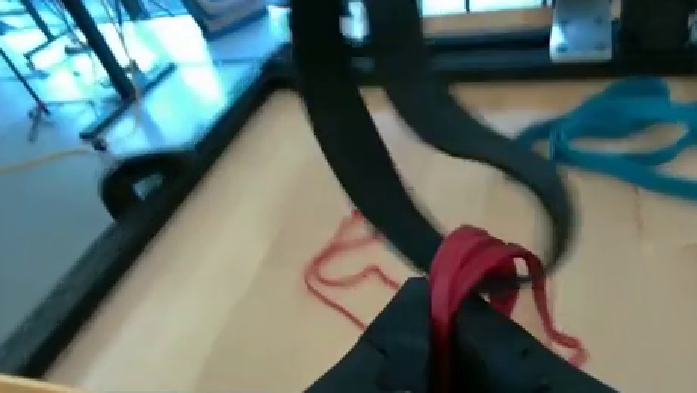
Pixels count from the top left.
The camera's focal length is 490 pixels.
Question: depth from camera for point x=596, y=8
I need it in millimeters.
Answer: 447 millimeters

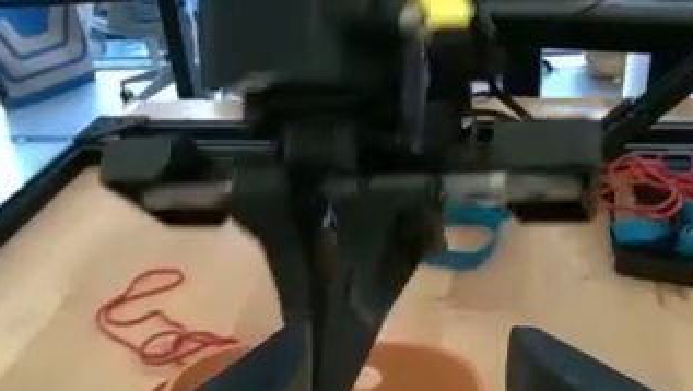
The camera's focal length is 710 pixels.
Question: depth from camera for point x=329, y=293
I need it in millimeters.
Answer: 241 millimeters

